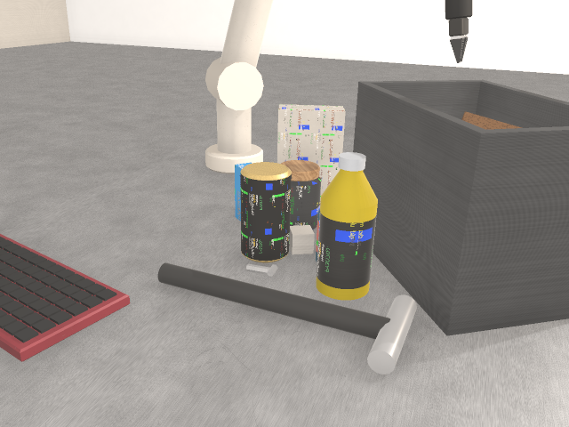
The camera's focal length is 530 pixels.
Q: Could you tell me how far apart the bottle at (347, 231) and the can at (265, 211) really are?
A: 12.8 cm.
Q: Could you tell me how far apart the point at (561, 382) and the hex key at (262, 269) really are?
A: 35.0 cm.
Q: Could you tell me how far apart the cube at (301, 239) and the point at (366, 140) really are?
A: 16.4 cm.
